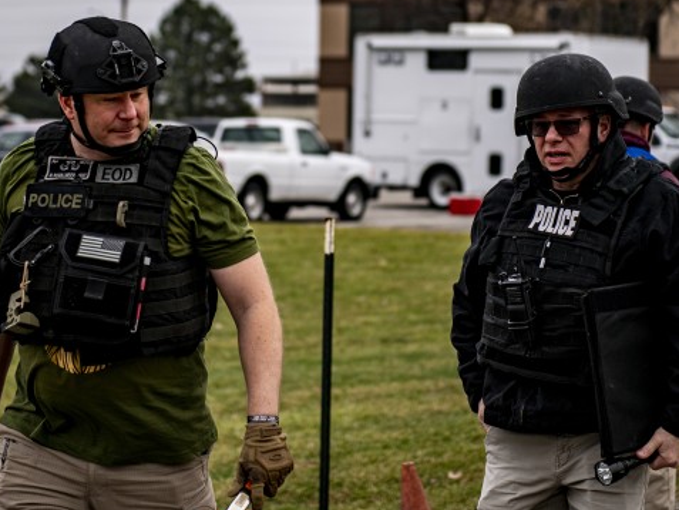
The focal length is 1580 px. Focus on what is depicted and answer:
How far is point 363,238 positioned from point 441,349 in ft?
25.9

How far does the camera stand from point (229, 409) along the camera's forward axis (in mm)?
10110

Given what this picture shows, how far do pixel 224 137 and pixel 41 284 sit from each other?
2198 cm

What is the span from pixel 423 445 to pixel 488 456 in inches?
171

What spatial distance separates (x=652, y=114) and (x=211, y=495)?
2543mm

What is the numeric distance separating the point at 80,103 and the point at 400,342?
29.4 feet

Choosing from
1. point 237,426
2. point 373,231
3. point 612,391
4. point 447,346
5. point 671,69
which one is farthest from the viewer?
point 671,69

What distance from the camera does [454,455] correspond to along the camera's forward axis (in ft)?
27.1

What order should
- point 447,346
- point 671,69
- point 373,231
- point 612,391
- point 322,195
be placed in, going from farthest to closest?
point 671,69, point 322,195, point 373,231, point 447,346, point 612,391

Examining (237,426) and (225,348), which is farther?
(225,348)

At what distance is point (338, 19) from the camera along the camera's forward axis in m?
67.7

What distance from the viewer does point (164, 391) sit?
389cm

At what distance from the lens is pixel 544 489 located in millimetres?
4180

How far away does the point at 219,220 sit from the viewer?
3860 mm

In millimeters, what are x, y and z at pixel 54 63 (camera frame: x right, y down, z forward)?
(-702, -472, 3908)

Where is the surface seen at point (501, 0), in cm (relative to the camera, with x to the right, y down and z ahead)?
(554, -868, 5375)

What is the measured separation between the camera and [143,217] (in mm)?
3837

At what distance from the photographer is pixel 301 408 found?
397 inches

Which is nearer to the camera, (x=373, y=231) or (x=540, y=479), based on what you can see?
(x=540, y=479)

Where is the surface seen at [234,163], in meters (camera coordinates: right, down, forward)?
(-1.63, -1.42, 24.53)

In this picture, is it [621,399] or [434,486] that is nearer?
[621,399]

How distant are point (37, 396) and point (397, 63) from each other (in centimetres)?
2539

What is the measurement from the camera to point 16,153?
160 inches
